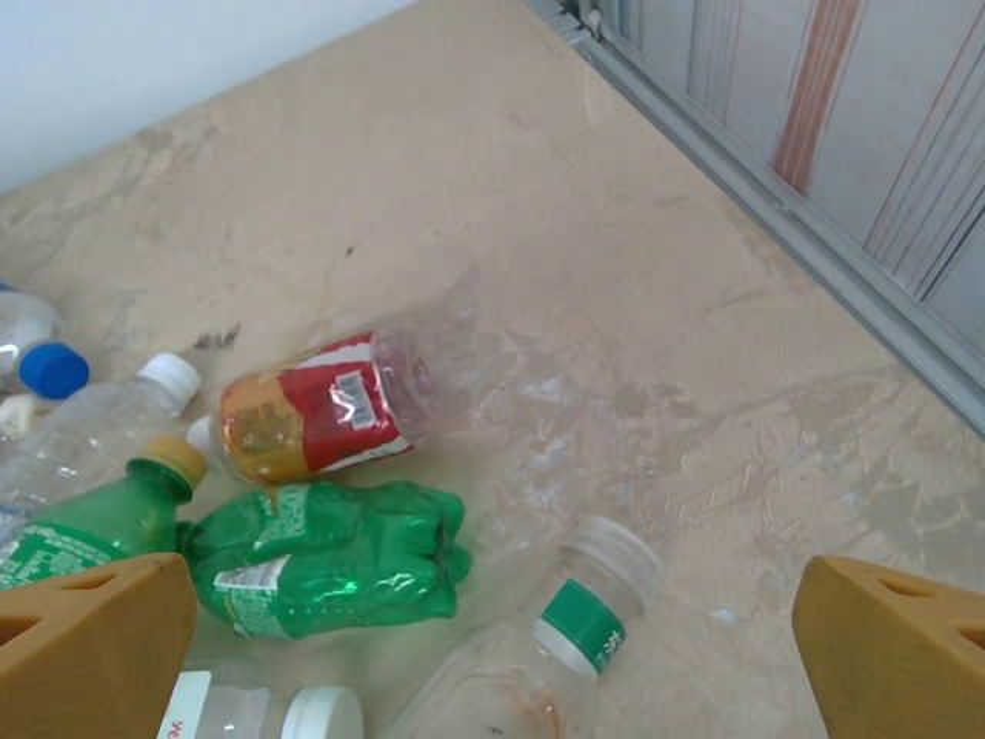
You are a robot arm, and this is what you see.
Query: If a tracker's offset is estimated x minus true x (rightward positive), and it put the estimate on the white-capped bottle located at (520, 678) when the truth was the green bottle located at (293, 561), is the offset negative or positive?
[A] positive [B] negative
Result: A
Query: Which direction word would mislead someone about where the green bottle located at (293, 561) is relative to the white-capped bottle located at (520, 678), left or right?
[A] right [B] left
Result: A
